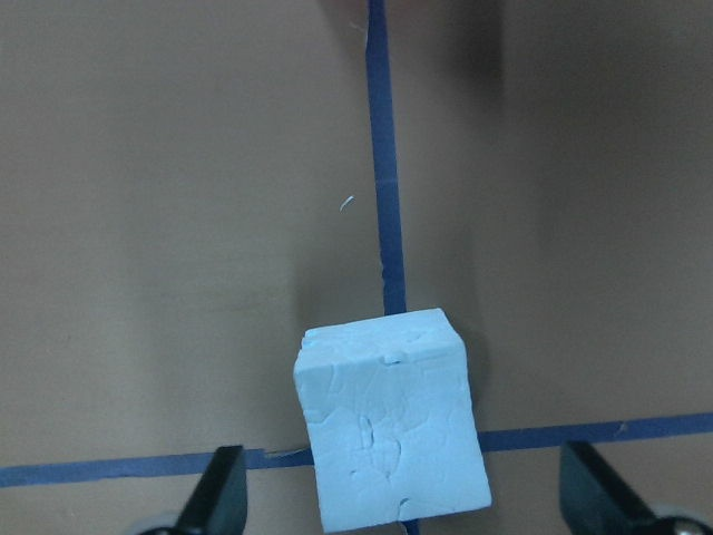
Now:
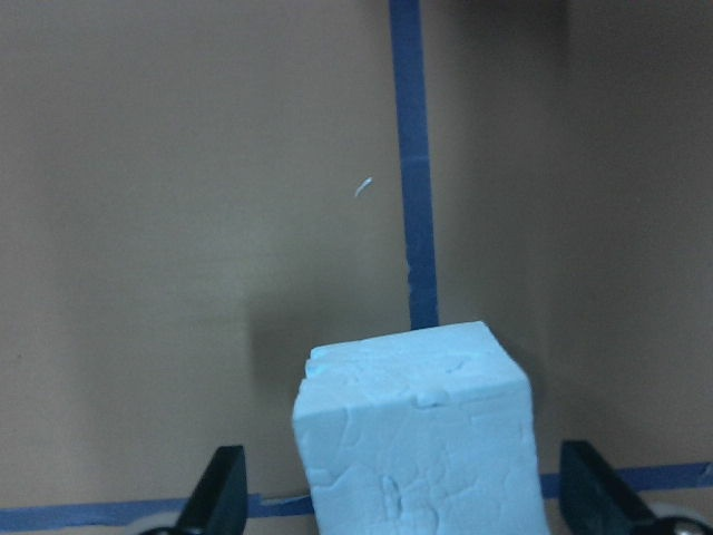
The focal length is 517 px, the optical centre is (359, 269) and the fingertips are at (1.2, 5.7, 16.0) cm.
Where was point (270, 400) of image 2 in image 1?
[274, 372]
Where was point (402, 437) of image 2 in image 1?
[374, 386]
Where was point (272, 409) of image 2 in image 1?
[276, 380]
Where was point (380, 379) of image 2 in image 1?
[358, 347]
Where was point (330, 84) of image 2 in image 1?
[321, 122]
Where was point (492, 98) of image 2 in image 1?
[445, 135]
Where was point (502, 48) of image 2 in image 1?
[452, 97]
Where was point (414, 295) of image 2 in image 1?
[387, 288]
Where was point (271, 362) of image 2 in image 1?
[275, 342]
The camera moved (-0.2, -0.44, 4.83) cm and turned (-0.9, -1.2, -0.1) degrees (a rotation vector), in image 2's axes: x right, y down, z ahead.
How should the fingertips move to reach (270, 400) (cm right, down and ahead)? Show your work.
Same point in image 1: (274, 372)
Lens distortion: small
With the camera's turn undone = (274, 372) rotated by (0.9, 1.2, 0.1) degrees = (285, 363)
Shift in y = 363 - 400 = -37 px
Pixels from centre = 363 - 269 = 94 px
Depth = (focal length · move down - pixels from centre · move ahead) / shift = (517 · (-0.44) - 94 · 4.83) / (-37) = (-227.48 - 454.02) / (-37) = -681.5 / (-37) = 18.4 cm
Right of the camera = (x - centre x) · depth / focal length = (270 - 359) · 18.4 / 517 = -3.2 cm
Down from the camera = (y - centre y) · depth / focal length = (400 - 269) · 18.4 / 517 = 4.7 cm
Offset = (right, down, depth) - fingertips = (-3.2, 4.7, 18.4) - (1.2, 5.7, 16.0) = (-4.4, -1.0, 2.4) cm
Between the fingers? no
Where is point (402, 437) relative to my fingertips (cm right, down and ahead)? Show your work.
Same point in image 1: (374, 386)
Lens distortion: small
With the camera's turn undone = (374, 386) rotated by (0.9, 1.2, 0.1) degrees = (385, 378)
Shift in y = 378 - 437 = -59 px
Pixels from centre = 378 - 269 = 109 px
Depth = (focal length · move down - pixels from centre · move ahead) / shift = (517 · (-0.44) - 109 · 4.83) / (-59) = (-227.48 - 526.47) / (-59) = -753.95 / (-59) = 12.8 cm
Right of the camera = (x - centre x) · depth / focal length = (402 - 359) · 12.8 / 517 = 1.1 cm
Down from the camera = (y - centre y) · depth / focal length = (437 - 269) · 12.8 / 517 = 4.2 cm
Offset = (right, down, depth) - fingertips = (1.1, 4.2, 12.8) - (1.2, 5.7, 16.0) = (-0.1, -1.5, -3.2) cm
Between the fingers? no
